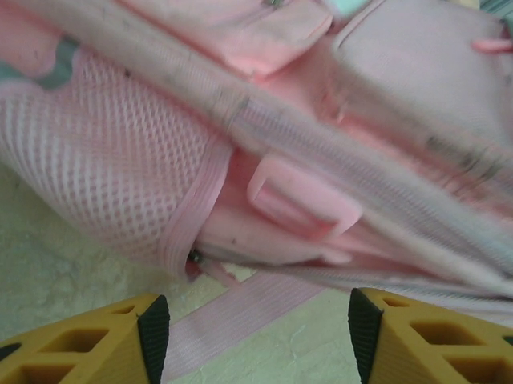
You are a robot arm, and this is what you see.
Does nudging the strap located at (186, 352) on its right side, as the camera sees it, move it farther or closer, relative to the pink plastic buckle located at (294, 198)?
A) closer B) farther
B)

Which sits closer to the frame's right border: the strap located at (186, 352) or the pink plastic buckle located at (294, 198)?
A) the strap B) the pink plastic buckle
B)

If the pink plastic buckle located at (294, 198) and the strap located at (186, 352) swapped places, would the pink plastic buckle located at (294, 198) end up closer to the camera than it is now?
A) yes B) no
B)

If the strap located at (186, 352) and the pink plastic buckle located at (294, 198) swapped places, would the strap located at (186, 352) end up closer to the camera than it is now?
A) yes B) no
A)

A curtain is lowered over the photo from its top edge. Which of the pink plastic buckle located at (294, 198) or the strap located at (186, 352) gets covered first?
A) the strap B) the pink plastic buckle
B)

